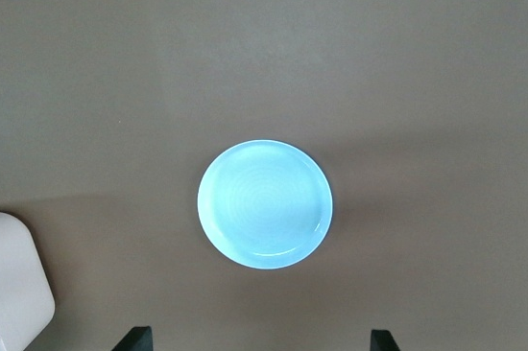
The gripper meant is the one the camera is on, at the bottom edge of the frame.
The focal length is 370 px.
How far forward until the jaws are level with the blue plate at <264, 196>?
Roughly 36.1 cm ahead of the tips.
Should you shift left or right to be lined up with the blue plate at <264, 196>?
Looks like left.
